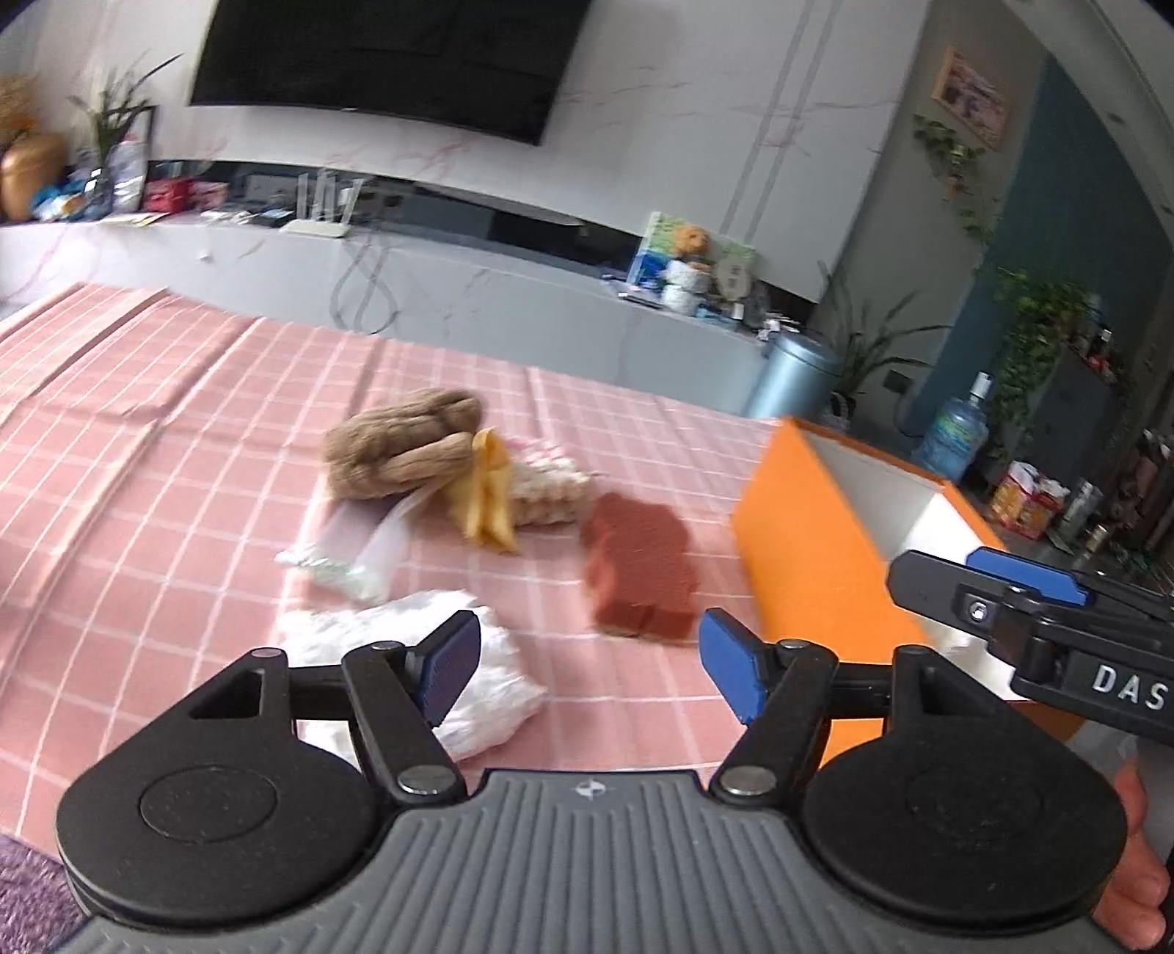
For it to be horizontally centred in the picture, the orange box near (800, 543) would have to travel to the left.
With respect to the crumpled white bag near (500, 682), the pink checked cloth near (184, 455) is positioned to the left in the frame.
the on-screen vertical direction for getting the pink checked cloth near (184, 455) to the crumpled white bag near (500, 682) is down
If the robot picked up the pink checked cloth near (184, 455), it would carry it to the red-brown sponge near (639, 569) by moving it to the right in the frame.
